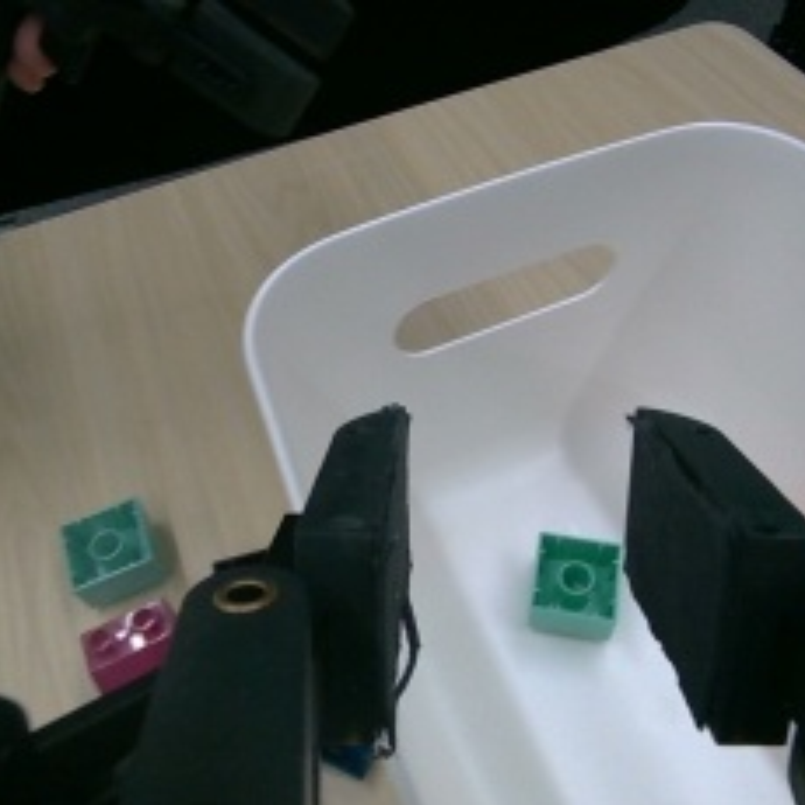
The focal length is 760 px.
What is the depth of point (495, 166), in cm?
46.2
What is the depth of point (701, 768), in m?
0.263
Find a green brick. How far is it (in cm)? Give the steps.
Pixel: (575, 586)
Edge pixels: (569, 634), (582, 541)
Apparent span = √((582 − 569)² + (634 − 541)²) = 94 px
Actual span ≈ 3.5 cm
Distance from the camera = focal length × actual span ÷ apparent span = 760 × 3.5 ÷ 94 = 28.3 cm
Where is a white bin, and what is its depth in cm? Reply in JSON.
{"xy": [799, 264], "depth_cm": 24.5}
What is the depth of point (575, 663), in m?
0.286
